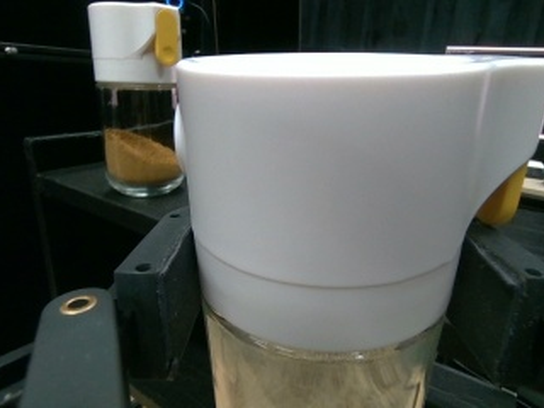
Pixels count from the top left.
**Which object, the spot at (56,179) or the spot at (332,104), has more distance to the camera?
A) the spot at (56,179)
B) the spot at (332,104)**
A)

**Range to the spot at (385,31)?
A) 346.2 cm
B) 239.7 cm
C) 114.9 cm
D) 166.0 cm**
B)

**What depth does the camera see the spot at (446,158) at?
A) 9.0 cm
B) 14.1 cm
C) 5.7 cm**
C)

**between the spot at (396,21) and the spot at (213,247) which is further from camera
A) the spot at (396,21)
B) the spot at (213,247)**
A)

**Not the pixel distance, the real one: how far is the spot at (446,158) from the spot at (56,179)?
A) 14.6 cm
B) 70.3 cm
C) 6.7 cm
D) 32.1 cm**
D)

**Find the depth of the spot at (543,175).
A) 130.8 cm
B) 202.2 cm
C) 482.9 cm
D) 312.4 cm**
A)

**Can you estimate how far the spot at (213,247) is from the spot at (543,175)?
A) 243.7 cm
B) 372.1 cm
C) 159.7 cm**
C)

